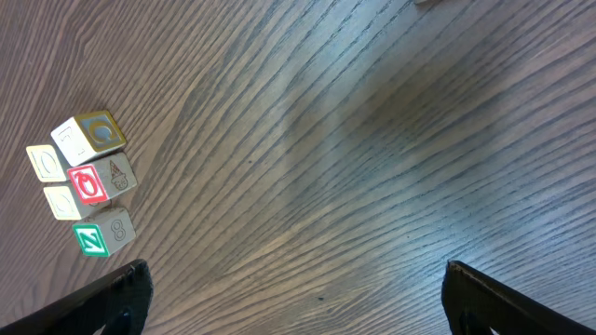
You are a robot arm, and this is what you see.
**Question:** If one arm comes in from the left edge of the photo and another from the right, which arm is farther from the cream hammer-picture cube located at (88,136), left or right?
**Answer:** right

**Question:** When the cream hammer-picture cube located at (88,136) is dragged toward the photo's centre, which side of it leads, right or left?
**Answer:** right

**Question:** Judging by the camera image, is 'the gripper is not to the left of the pale block located at (104,231)' true or false?
**Answer:** true

